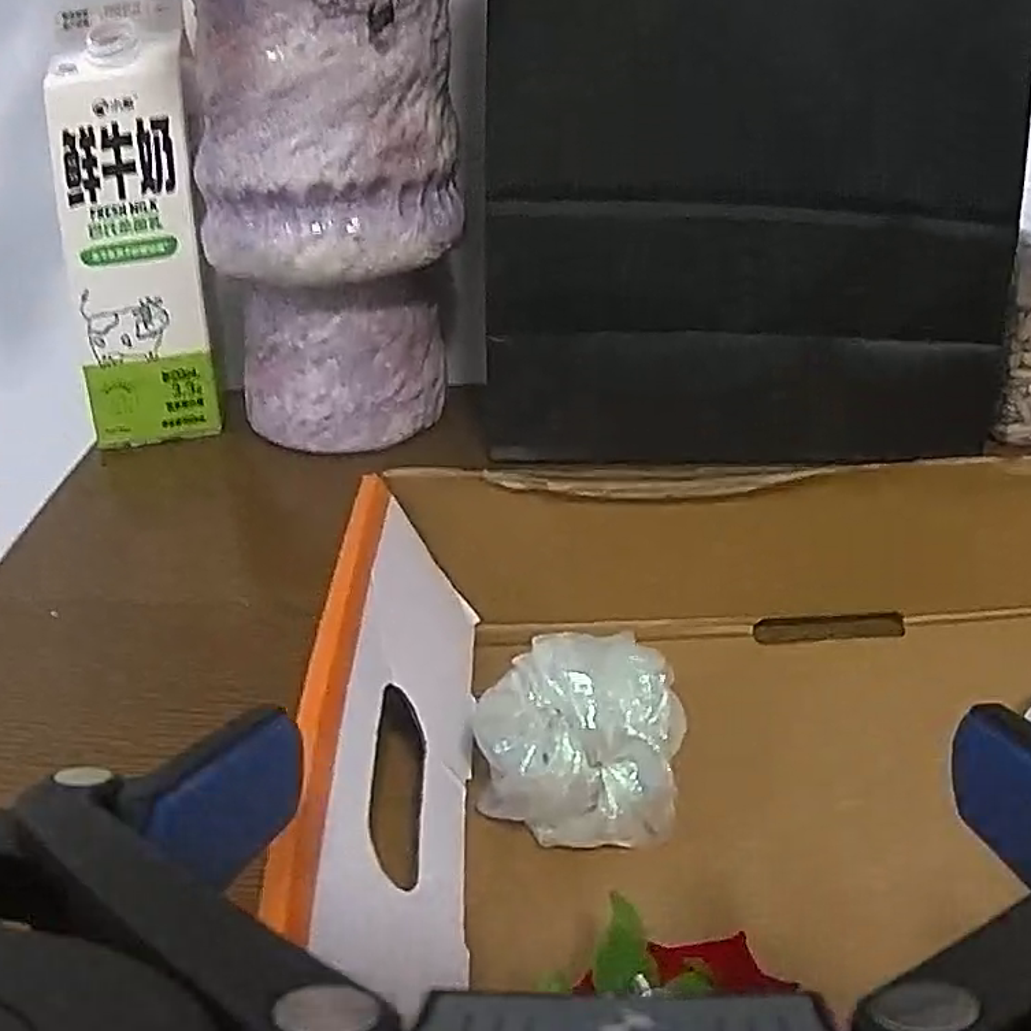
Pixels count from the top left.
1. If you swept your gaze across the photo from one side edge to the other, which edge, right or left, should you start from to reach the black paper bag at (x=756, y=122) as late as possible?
left
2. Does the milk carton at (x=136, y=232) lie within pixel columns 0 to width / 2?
yes
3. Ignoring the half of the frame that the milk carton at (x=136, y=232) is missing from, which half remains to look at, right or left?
left
